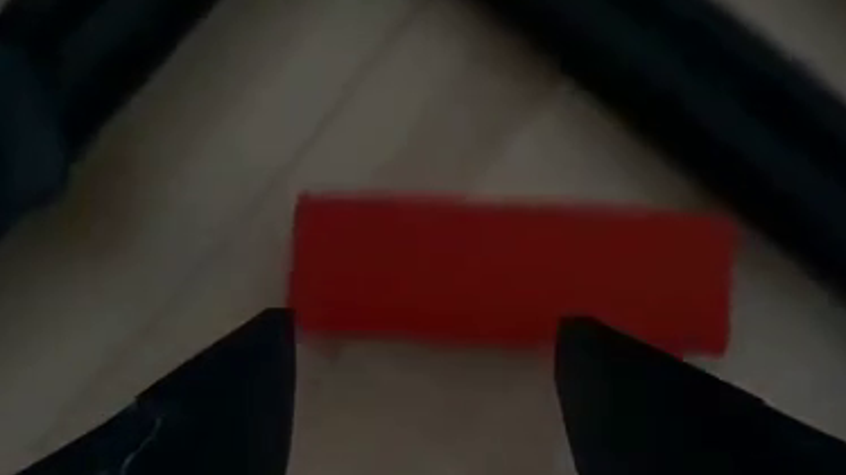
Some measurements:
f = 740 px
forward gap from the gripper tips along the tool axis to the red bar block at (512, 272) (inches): 0.7
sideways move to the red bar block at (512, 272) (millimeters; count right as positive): 15
